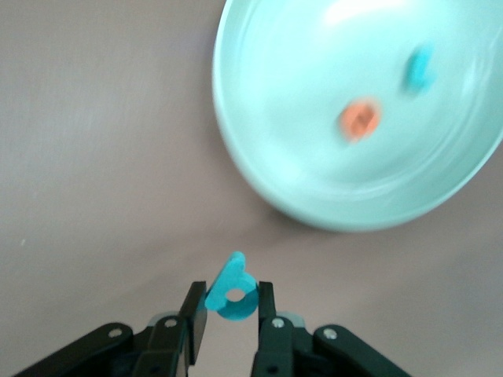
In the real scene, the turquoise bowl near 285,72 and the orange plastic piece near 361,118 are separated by 6 centimeters, point to point.
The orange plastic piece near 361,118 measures 3 centimeters across.
